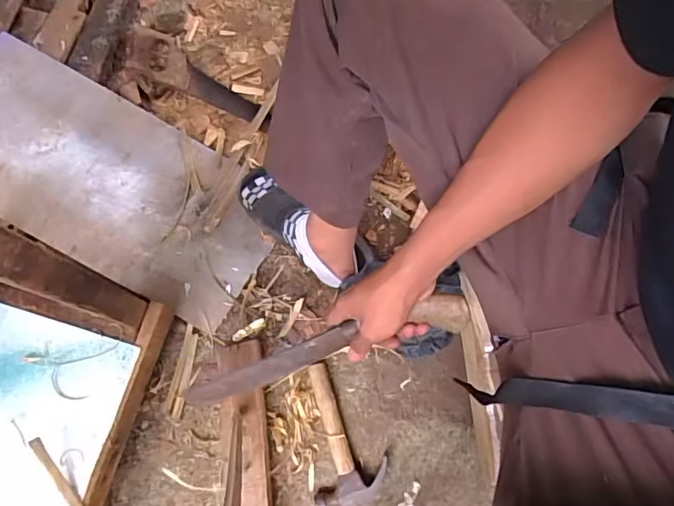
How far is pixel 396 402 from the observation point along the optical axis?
80.7 cm

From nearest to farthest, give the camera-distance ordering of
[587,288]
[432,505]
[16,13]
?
[587,288] → [432,505] → [16,13]

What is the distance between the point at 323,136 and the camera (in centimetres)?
61.0

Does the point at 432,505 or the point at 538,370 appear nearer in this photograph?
the point at 538,370

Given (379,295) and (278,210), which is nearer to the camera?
(379,295)

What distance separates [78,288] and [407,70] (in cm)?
39.9

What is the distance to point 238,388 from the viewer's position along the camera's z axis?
60.5 cm

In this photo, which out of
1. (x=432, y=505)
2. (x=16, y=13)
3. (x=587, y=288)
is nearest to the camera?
(x=587, y=288)

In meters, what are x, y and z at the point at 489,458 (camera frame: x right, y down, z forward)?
(0.221, 0.297, 0.727)

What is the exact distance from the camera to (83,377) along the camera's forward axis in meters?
0.69

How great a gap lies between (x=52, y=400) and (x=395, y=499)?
516mm

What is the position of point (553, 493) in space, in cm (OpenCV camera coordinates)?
(17.5, 19.4, 40.5)

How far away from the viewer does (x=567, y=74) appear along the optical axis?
1.245ft

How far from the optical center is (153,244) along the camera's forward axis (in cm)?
84.0

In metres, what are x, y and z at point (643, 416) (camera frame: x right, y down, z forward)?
(0.230, 0.123, 0.375)

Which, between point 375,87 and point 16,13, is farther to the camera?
point 16,13

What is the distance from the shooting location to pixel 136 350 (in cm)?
70.3

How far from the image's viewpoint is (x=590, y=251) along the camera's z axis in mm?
439

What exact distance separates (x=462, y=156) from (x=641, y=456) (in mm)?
293

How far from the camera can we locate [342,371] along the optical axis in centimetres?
81.3

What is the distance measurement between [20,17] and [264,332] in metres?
0.72

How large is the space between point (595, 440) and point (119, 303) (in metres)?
0.54

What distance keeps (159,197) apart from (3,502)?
0.48 metres
